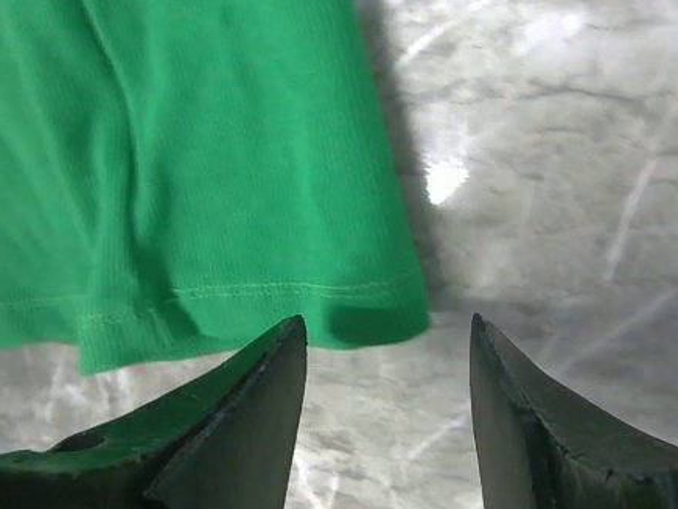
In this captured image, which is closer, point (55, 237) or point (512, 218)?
point (512, 218)

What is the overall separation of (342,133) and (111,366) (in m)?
0.097

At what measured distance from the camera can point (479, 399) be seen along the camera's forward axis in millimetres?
125

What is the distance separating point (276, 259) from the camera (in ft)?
0.565

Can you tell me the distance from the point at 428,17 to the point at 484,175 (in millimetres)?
38

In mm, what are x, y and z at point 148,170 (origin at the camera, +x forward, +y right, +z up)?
(177, -53, 23)

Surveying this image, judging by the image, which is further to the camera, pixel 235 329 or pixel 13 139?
pixel 13 139

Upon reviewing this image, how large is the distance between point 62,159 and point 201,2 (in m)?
0.062

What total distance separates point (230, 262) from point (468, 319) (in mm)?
69

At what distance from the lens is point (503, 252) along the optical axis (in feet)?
0.488

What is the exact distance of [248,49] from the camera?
158 mm

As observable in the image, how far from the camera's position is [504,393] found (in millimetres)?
94

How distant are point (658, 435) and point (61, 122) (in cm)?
18.2

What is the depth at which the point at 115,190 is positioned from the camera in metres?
0.180

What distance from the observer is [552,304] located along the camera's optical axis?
0.147m

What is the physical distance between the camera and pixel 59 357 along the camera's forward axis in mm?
258

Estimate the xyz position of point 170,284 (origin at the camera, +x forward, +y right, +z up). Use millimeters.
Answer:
(184, -48, -9)

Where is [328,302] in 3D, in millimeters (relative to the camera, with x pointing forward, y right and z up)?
(159, -2, -12)

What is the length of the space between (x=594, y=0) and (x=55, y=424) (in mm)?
268

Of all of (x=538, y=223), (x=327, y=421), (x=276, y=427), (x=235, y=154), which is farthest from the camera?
(x=327, y=421)

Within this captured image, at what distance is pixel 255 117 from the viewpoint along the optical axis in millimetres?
163

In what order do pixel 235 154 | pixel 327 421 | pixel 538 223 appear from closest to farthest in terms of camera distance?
pixel 538 223
pixel 235 154
pixel 327 421

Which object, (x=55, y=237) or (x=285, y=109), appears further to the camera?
(x=55, y=237)
